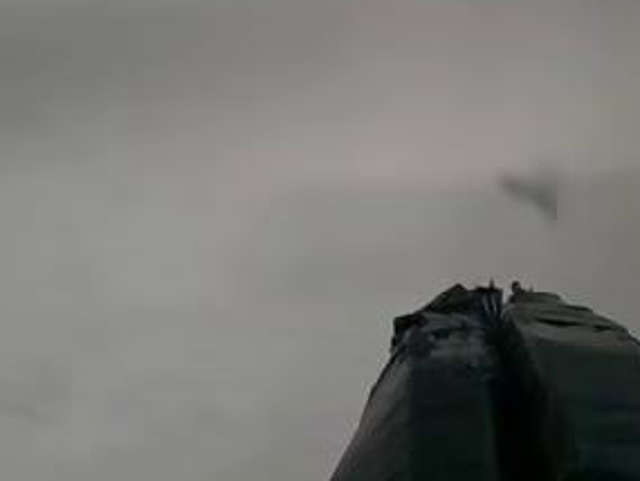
Query: Say the depth of the spot at (432, 223).
Result: 119 millimeters
Query: Camera-to-spot at (362, 452) range?
Result: 67 millimeters
Query: Checking: how far is the spot at (533, 25) from my camera right now?
Result: 127 millimeters
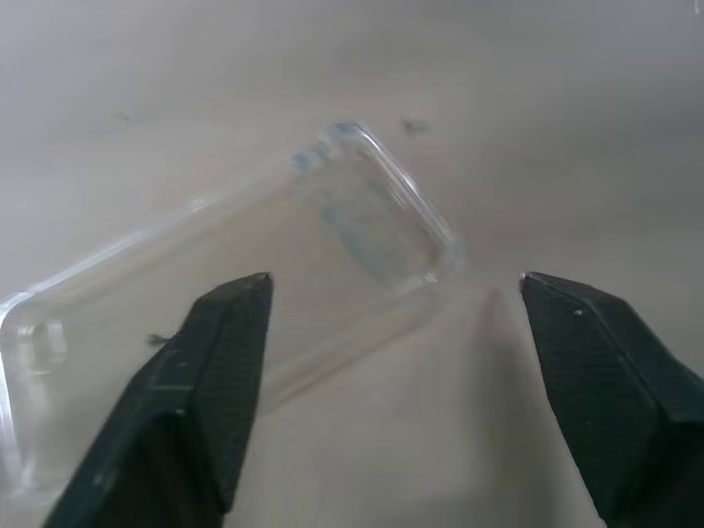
Query: Say the depth of the spot at (220, 301).
Result: 78 millimeters
Query: Camera-to-spot at (185, 261) range?
Result: 126 millimeters
Query: Checking: how far is the spot at (52, 314) from my camera right now?
Result: 124 millimeters
